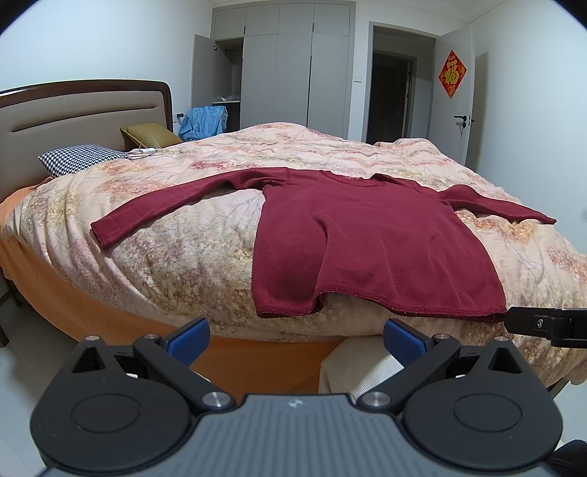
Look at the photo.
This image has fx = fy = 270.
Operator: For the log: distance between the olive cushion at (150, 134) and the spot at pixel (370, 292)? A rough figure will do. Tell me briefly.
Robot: Looks like 1.9 m.
